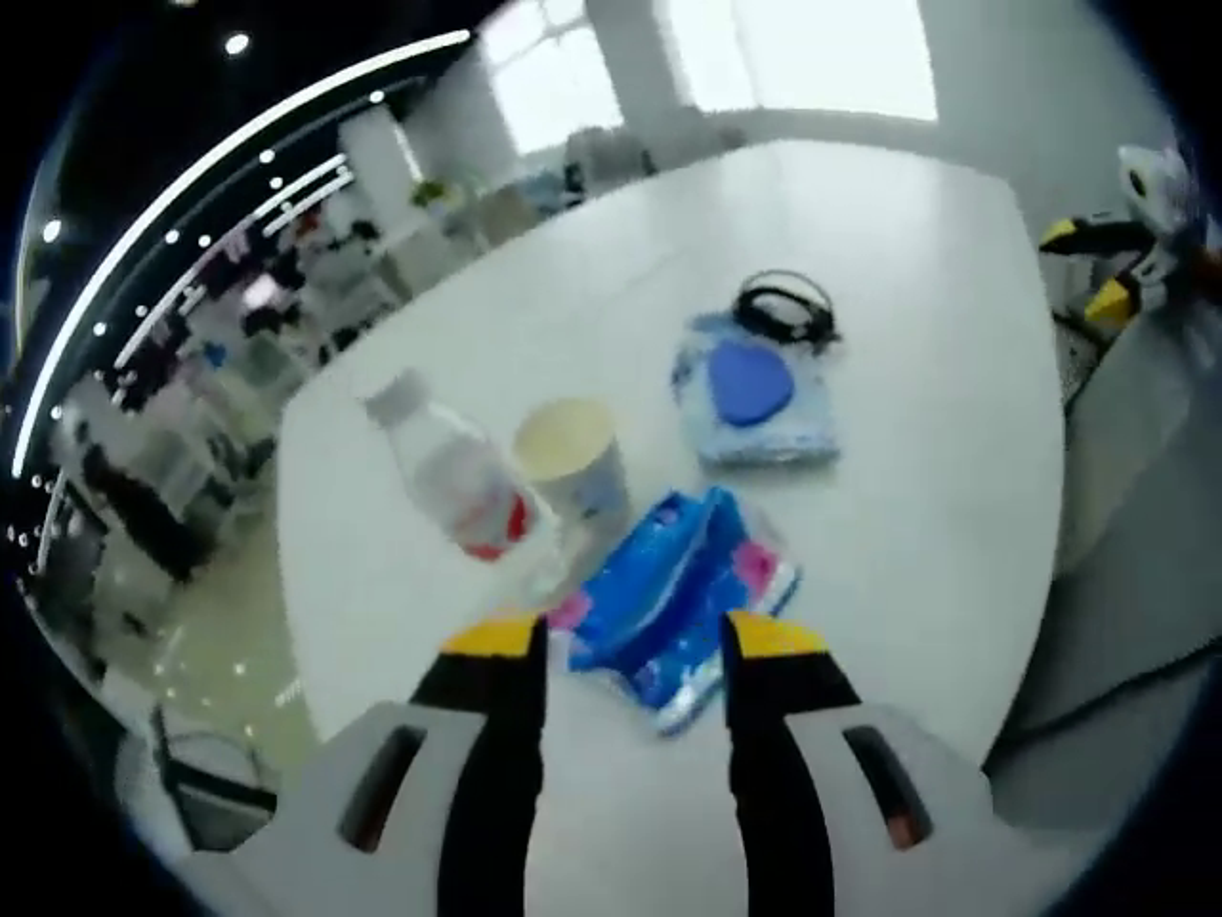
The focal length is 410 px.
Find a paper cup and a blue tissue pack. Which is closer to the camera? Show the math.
Paper cup: pixel (566, 449), depth ≈ 23.5 cm
Blue tissue pack: pixel (642, 621), depth ≈ 19.5 cm
Compare the depths: 19.5 < 23.5
Closer to the camera: blue tissue pack
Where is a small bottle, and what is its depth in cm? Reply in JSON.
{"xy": [461, 482], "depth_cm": 18.1}
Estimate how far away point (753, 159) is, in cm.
118.5
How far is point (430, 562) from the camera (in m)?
0.300
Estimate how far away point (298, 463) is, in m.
0.491
